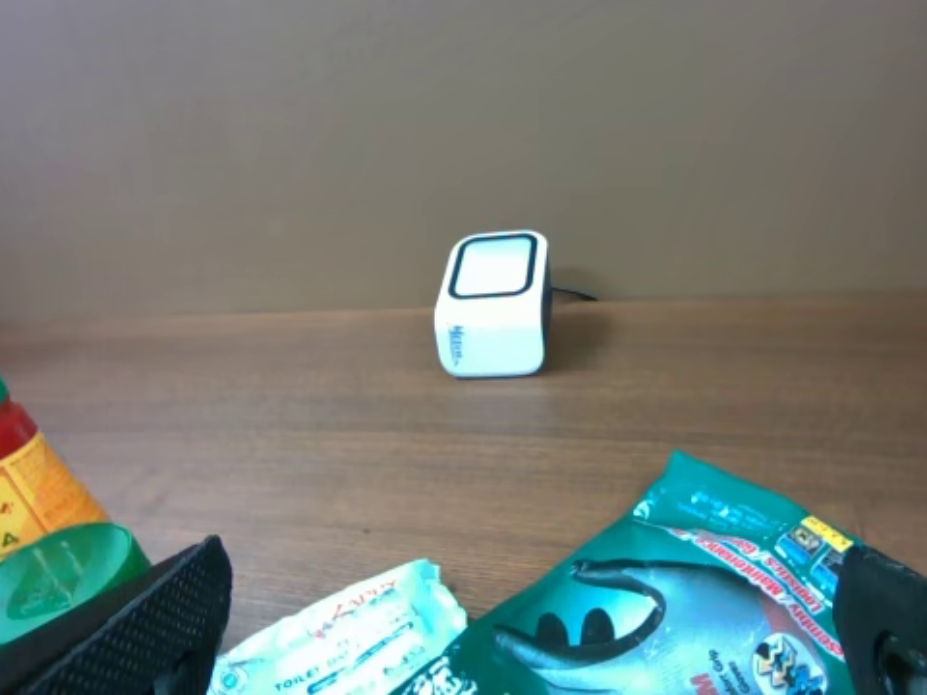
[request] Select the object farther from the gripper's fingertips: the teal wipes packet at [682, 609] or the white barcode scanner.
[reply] white barcode scanner
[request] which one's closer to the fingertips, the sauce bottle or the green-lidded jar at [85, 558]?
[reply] green-lidded jar
